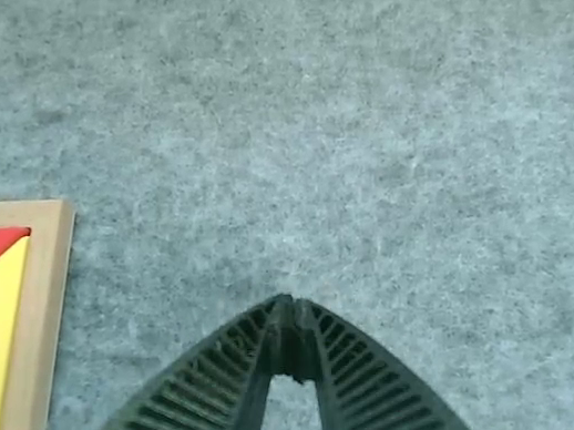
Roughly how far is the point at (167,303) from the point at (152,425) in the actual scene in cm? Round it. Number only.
9
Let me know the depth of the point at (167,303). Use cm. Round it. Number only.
17
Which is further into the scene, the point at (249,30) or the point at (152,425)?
point at (249,30)
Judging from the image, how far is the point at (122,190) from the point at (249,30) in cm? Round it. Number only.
8
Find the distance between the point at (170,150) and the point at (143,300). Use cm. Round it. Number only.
6
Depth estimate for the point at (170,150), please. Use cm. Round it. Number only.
19
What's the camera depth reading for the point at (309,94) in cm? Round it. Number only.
19
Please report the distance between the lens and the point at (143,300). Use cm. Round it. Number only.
17
